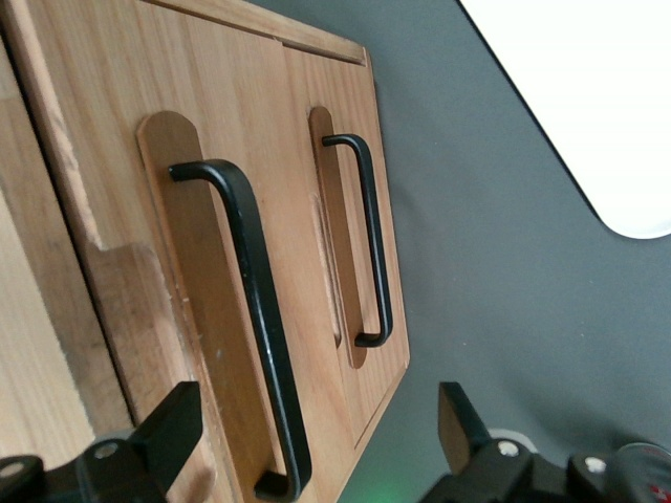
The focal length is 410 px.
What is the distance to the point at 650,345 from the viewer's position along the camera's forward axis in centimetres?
36.3

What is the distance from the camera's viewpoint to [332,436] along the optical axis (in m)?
0.29

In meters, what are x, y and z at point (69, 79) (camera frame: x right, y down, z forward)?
(-0.090, -0.058, 0.133)

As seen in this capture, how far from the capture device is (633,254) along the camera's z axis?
13.63 inches

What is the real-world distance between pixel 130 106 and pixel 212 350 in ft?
0.35

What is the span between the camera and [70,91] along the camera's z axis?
0.437 feet

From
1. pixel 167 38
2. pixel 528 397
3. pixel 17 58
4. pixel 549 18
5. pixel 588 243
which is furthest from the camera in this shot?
pixel 528 397

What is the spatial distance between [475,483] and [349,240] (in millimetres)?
254

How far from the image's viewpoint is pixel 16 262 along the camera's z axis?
12.8 centimetres

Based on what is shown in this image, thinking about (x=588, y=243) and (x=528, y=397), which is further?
(x=528, y=397)

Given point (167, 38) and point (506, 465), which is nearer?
point (506, 465)

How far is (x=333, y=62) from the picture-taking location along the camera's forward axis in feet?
1.05

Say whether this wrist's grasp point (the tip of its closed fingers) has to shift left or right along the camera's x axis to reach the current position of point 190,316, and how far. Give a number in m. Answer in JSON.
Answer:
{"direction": "left", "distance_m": 0.055}

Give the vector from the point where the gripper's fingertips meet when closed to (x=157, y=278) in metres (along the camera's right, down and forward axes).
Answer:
(-0.065, -0.042, 0.011)

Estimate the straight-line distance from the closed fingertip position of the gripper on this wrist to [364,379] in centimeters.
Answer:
21.1

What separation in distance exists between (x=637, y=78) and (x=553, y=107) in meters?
0.06

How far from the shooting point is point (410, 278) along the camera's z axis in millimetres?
448

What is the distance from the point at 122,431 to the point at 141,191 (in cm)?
9.2

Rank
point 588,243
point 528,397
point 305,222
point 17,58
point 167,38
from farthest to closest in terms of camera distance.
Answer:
point 528,397 > point 588,243 > point 305,222 > point 167,38 > point 17,58

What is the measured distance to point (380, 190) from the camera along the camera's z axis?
402mm

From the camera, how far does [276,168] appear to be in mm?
241

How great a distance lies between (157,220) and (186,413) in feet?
0.25

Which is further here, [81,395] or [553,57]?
[553,57]

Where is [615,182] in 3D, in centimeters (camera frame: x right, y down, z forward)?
(22.9, -5.7, 33.3)

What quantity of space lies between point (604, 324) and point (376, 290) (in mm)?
231

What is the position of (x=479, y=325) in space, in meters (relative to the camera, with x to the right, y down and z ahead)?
(0.148, 0.078, 0.429)

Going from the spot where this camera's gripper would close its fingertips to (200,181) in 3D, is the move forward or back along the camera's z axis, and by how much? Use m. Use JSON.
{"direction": "forward", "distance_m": 0.023}
